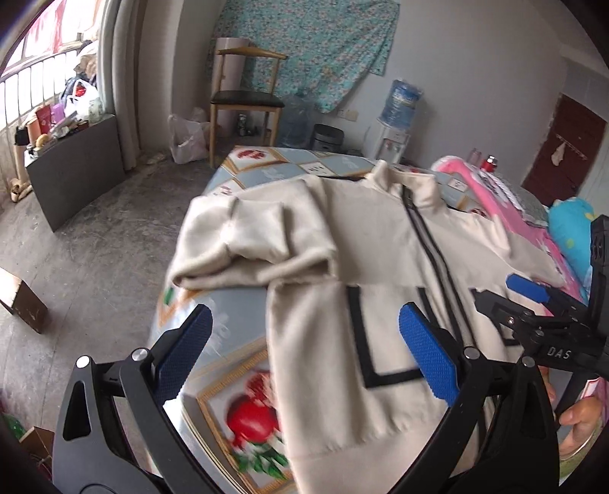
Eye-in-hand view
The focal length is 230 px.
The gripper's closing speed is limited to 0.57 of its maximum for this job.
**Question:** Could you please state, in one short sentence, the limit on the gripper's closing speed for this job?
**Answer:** The closing speed is limited to 0.57 of its maximum.

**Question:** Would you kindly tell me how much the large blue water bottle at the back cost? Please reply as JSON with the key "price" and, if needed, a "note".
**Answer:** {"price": null, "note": "The price can't be told from the photo."}

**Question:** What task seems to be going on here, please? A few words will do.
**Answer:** Folding a garment

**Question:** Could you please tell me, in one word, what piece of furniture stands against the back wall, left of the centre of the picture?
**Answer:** Chair

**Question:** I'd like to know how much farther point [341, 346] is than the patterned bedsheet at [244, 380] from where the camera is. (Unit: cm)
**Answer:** 3.4 centimeters

